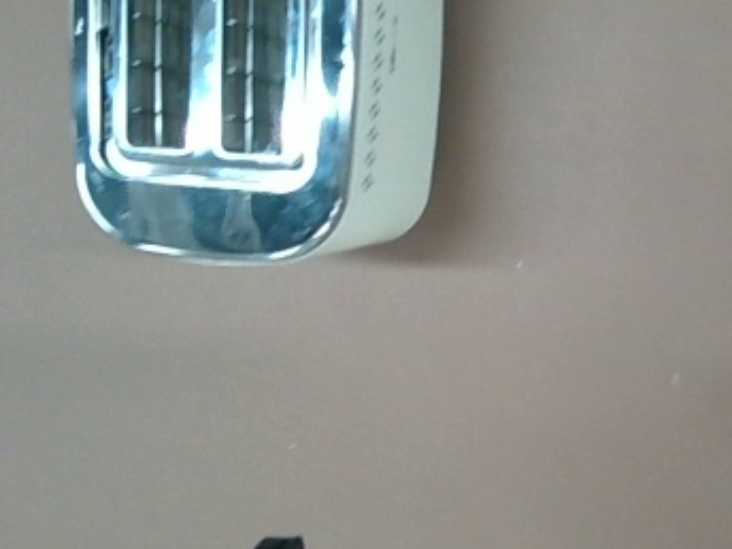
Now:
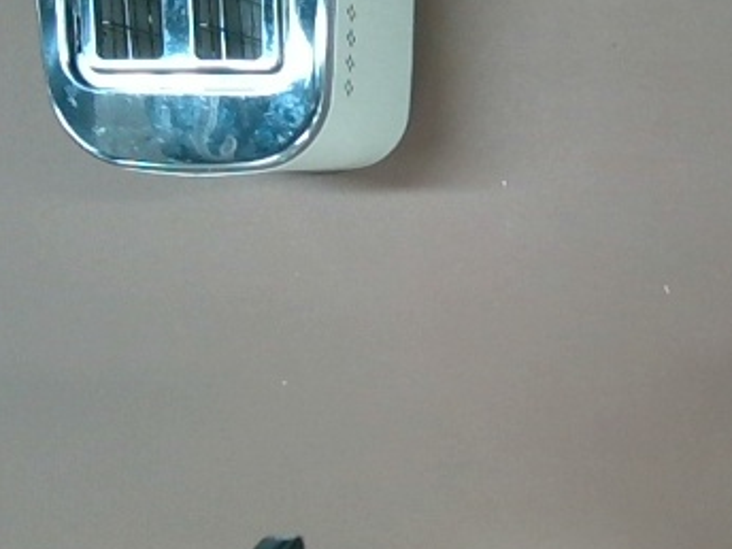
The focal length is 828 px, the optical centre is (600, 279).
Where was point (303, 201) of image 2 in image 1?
[320, 270]
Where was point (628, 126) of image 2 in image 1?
[645, 216]
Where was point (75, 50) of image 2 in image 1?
[105, 137]
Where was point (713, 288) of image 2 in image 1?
[722, 381]
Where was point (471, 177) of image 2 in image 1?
[486, 257]
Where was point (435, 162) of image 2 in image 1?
[453, 239]
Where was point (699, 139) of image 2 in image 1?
[714, 233]
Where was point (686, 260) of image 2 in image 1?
[695, 352]
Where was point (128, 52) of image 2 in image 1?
[157, 139]
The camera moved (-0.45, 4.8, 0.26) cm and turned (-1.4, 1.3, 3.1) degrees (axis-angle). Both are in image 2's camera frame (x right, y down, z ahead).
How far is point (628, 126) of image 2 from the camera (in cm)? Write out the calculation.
In image 1: (645, 216)
Lens distortion: small
With the camera's turn undone = (645, 216) rotated by (1.4, -1.3, -3.1) degrees = (622, 194)
Shift in y = 194 − 126 = 68 px
Pixels from centre = 194 − 279 = -85 px
Depth = (focal length × move down − pixels from centre × move ahead) / shift = (828 × 4.8 − (-85) × 0.26) / 68 = (3974.4 − (-22.1)) / 68 = 3996.5 / 68 = 58.8 cm
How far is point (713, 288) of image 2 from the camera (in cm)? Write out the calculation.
In image 1: (722, 381)
Lens distortion: small
With the camera's turn undone = (722, 381) rotated by (1.4, -1.3, -3.1) degrees = (707, 354)
Shift in y = 354 − 288 = 66 px
Pixels from centre = 354 − 279 = 75 px
Depth = (focal length × move down − pixels from centre × move ahead) / shift = (828 × 4.8 − 75 × 0.26) / 66 = (3974.4 − 19.5) / 66 = 3954.9 / 66 = 59.9 cm
